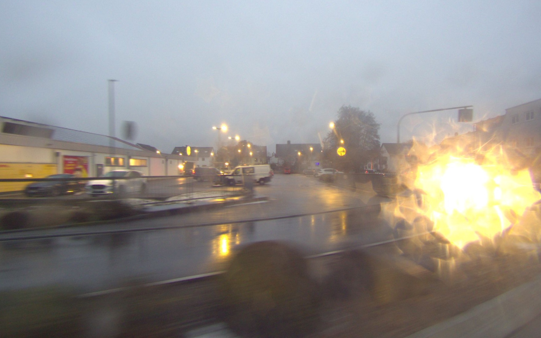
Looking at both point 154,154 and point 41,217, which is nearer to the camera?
point 41,217

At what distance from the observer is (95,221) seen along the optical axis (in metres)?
8.18

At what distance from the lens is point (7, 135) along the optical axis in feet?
67.9

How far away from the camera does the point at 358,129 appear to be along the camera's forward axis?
7149cm

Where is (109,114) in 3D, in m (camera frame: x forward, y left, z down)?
(16.21, 8.74, -2.84)

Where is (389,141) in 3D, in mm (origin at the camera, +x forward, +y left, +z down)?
(23778, -9379, -2086)

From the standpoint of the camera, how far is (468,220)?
24.6 feet

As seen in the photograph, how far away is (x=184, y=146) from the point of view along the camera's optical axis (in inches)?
2469

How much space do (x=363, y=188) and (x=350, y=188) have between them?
2.85m

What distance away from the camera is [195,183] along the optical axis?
1152 centimetres

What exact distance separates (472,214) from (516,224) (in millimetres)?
807

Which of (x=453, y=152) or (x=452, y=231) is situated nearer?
(x=452, y=231)

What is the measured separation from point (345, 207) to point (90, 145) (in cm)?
2762

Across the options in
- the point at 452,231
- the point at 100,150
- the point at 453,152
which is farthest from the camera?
the point at 453,152

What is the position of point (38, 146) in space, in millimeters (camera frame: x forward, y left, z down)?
(23431, 18184, -1702)

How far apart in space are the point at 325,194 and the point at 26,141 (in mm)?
22224

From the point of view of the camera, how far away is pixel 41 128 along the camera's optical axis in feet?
83.1

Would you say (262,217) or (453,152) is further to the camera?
(453,152)

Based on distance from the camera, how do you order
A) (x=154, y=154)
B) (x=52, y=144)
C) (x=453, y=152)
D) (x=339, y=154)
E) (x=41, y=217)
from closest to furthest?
1. (x=41, y=217)
2. (x=52, y=144)
3. (x=339, y=154)
4. (x=154, y=154)
5. (x=453, y=152)

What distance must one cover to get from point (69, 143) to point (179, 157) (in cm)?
2976

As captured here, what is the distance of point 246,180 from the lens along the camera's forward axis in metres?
17.4

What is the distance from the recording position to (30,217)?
298 inches

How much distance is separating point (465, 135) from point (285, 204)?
195ft
